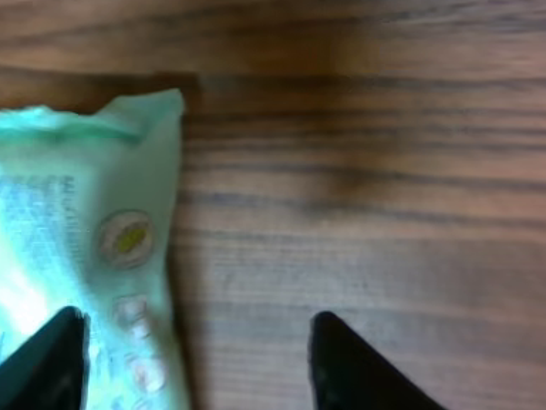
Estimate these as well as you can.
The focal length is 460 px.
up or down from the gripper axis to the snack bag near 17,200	up
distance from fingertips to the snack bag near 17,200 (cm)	5
